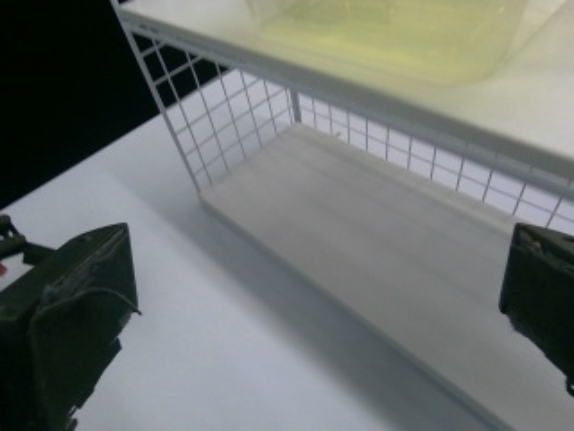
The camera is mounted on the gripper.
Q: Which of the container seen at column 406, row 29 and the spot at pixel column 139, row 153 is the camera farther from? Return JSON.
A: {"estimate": "spot at pixel column 139, row 153"}
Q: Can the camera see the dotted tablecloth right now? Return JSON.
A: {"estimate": false}
